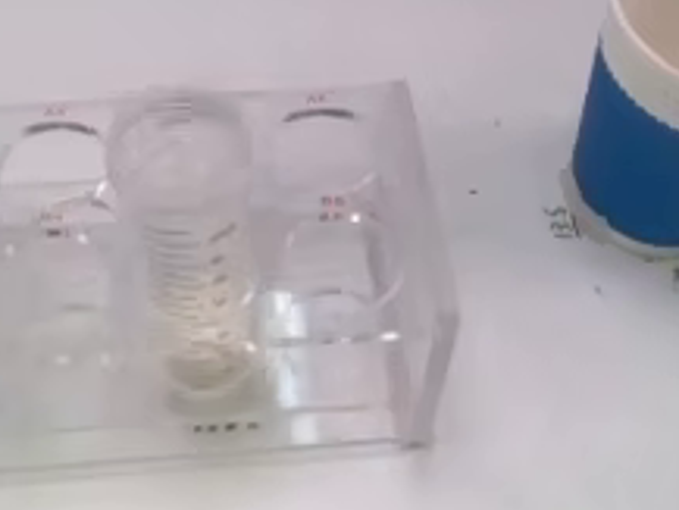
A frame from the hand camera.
Give me the depth of point [204, 489].
It's roughly 29.1 centimetres from the lens.

Does point [383, 89] lie farther from the camera than point [636, 273]?
No

i need the depth for point [17, 430]
Depth: 29.2 centimetres.

How far does the camera sit from point [255, 342]?
The depth is 26.9 centimetres.

point [308, 452] further than 21 centimetres from cam
Yes

From the viewpoint of this shot, is point [23, 198] under 12 centimetres away?
No

